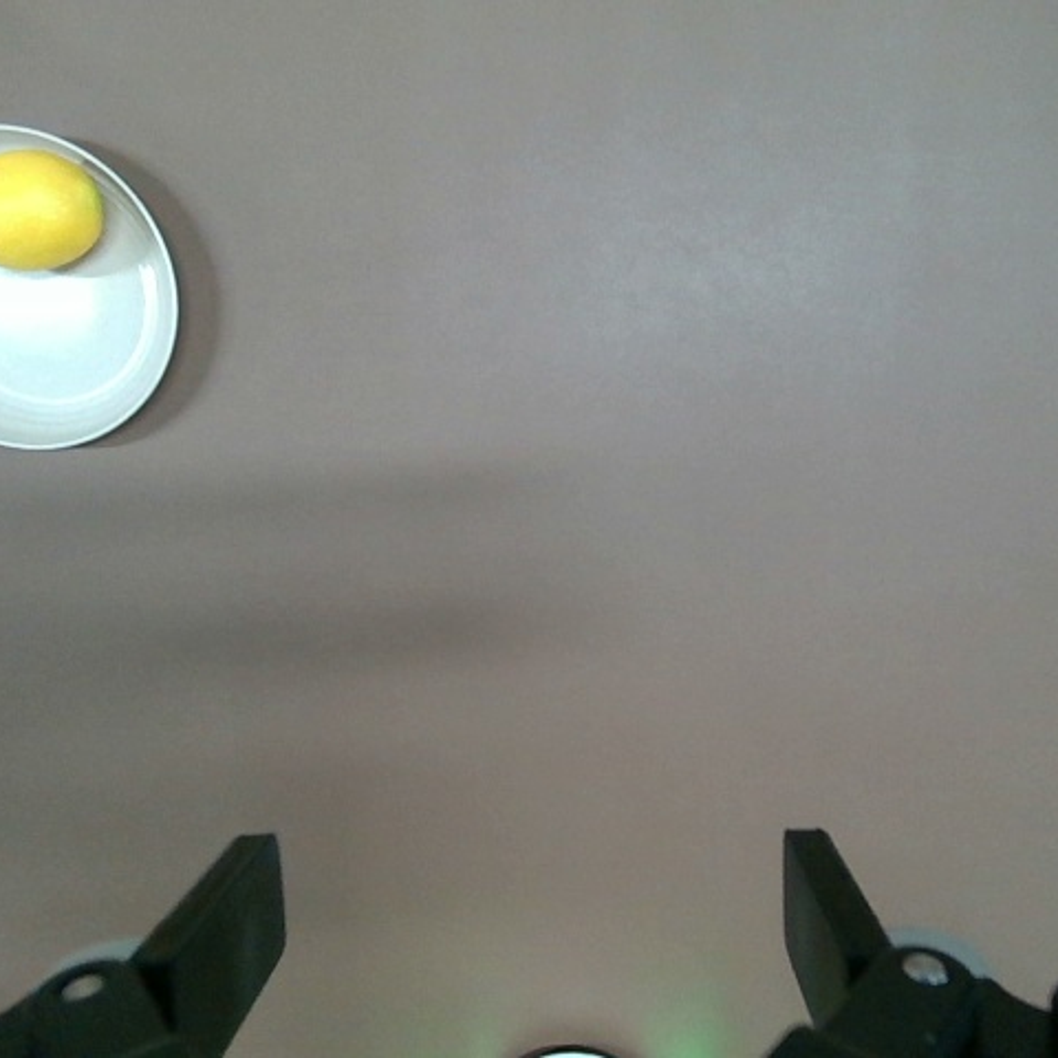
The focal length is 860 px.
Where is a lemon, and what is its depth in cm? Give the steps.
Location: (27, 210)
Opposite edges: (29, 148), (29, 270)
Span in pixels = 270 - 148 = 122 px
Real span: about 6.8 cm
Depth = focal length * real span / span in pixels = 860 * 6.8 / 122 = 47.9 cm
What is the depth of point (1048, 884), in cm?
64.4
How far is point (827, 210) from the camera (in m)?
0.55
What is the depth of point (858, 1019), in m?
0.09
